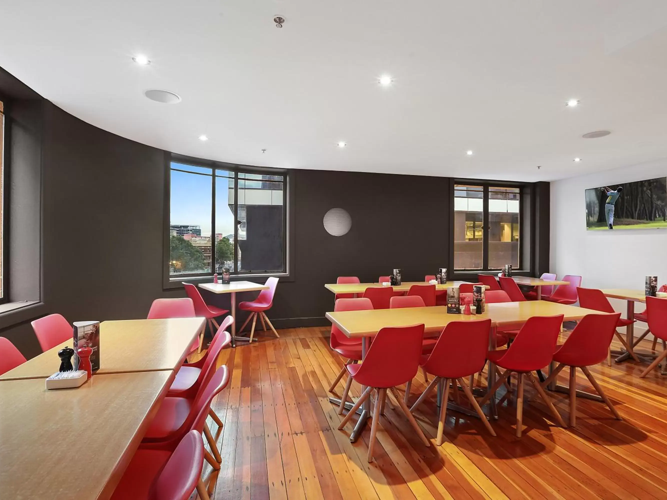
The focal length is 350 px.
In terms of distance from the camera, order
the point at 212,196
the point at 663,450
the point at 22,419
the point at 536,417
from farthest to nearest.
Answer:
the point at 212,196, the point at 536,417, the point at 663,450, the point at 22,419

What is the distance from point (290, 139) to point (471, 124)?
2228mm

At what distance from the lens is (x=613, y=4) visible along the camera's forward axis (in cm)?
196

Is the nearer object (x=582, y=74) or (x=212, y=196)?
(x=582, y=74)

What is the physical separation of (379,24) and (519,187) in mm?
6840

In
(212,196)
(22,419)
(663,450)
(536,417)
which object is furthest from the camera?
(212,196)

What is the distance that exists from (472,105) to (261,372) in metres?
3.71

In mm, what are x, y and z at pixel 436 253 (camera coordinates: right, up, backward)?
(2124, -80, -7134)

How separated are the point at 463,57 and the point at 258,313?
16.4 ft

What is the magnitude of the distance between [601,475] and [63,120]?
5.49 m

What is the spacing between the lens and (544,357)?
2837 mm

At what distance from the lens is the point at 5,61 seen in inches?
103

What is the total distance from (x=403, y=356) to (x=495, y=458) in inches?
38.7

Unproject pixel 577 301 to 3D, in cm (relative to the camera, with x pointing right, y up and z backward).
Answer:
(457, -97, -647)

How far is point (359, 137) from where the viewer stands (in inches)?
178

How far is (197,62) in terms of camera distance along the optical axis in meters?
2.66

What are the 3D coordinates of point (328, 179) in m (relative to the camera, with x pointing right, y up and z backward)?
(-0.08, 1.32, -6.56)

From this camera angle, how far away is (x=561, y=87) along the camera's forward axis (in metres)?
2.98

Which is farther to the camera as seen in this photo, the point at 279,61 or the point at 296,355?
the point at 296,355

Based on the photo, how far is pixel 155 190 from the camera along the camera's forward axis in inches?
203

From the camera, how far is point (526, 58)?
253 cm

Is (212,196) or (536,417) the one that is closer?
(536,417)

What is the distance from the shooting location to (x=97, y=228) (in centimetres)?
416
